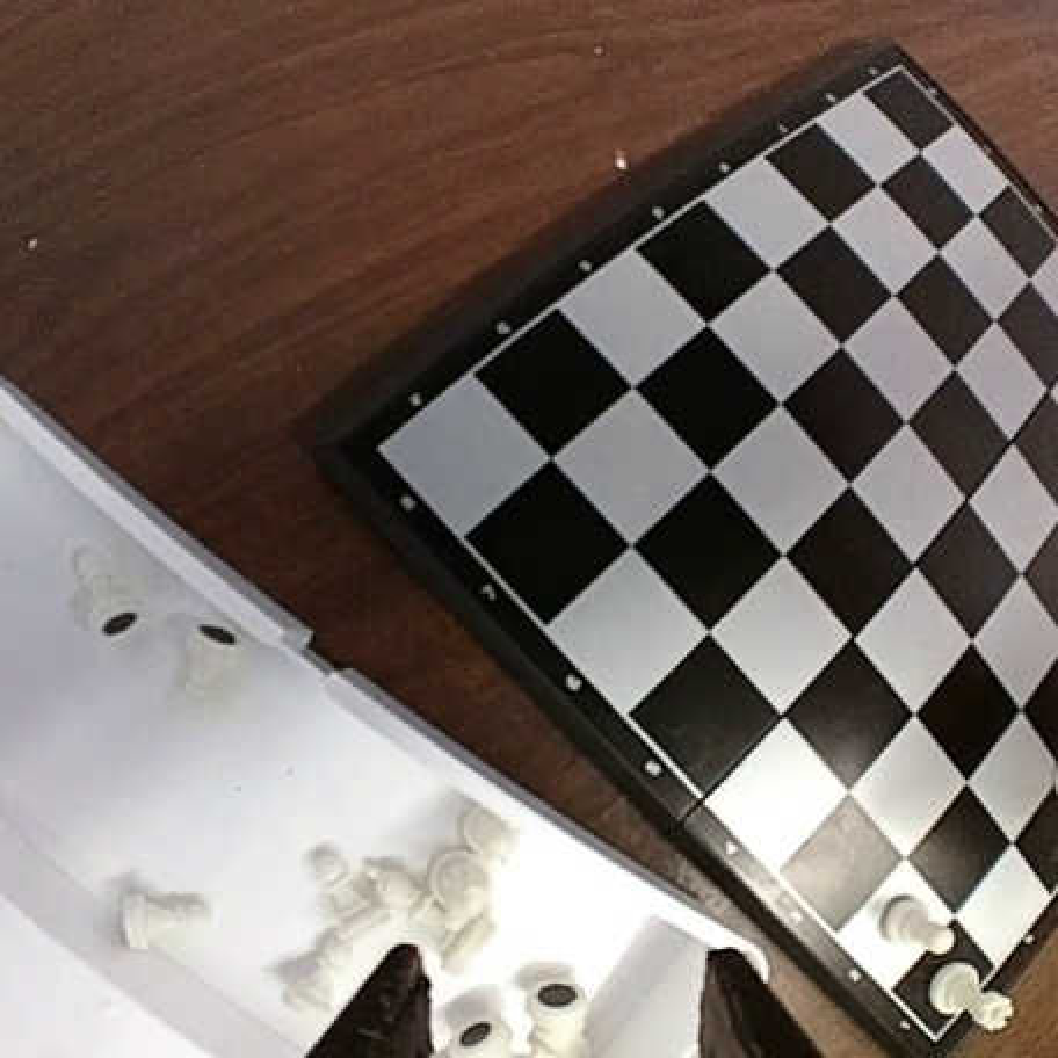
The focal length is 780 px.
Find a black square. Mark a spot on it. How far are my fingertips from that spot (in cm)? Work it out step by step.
Where the fingertips would meet: pixel (567, 984), depth ≈ 9.3 cm
Black square: pixel (546, 539), depth ≈ 20.5 cm
Forward = object depth - fingertip depth = 20.5 - 9.3 = 11.2 cm
Right of the fingertips ≈ -0.4 cm
Down from the fingertips ≈ -6.3 cm
Straight-line distance = √(forward² + right² + down²) = √(11.2² + (-0.4)² + (-6.3)²) = 12.9 cm
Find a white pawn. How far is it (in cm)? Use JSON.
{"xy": [959, 991], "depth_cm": 20.2}
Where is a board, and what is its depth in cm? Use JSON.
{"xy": [799, 488], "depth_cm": 21.7}
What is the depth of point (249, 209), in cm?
21.6
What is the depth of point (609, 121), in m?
0.238
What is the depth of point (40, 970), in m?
0.180
